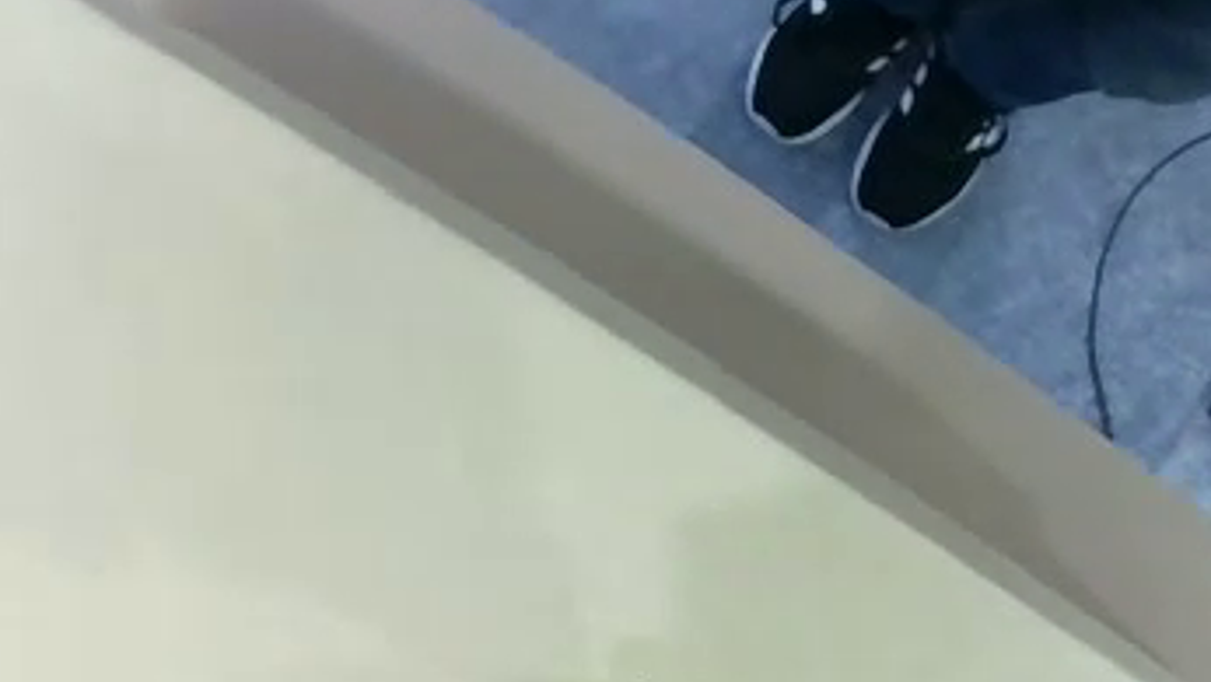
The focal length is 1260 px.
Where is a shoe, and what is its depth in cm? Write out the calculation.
Pixel: (824, 50)
Opposite edges: (775, 28), (864, 97)
Apparent size = √((864 − 775)² + (97 − 28)²) = 113 px
Real size ≈ 10.2 cm
Distance = focal length × real size / apparent size = 1260 × 10.2 / 113 = 113.7 cm
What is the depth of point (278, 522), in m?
0.167
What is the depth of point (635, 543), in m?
0.168
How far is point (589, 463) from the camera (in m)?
0.166
